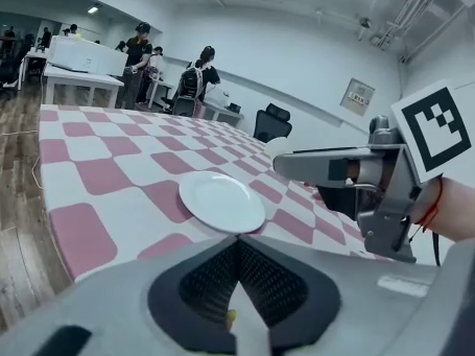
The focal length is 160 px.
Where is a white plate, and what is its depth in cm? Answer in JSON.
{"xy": [220, 202], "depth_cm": 25.8}
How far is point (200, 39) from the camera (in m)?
3.262
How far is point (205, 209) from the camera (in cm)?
22.2
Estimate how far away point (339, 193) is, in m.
0.162
